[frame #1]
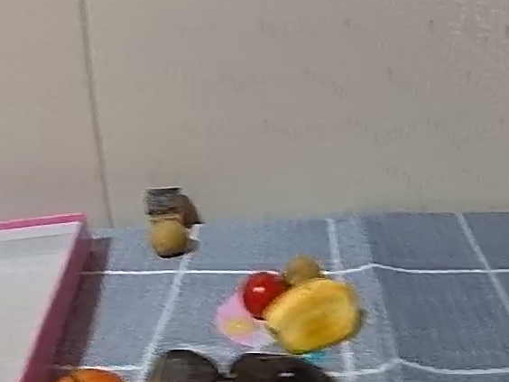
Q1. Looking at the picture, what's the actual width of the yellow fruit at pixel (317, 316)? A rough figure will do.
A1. 5 cm

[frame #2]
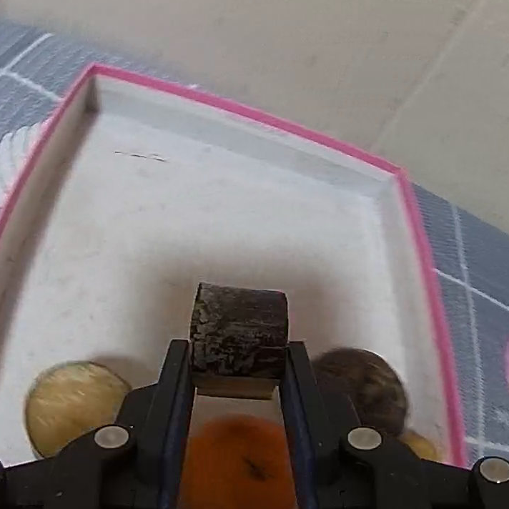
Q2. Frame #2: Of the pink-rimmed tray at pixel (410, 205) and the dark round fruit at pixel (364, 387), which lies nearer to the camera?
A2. The dark round fruit, by the look of it.

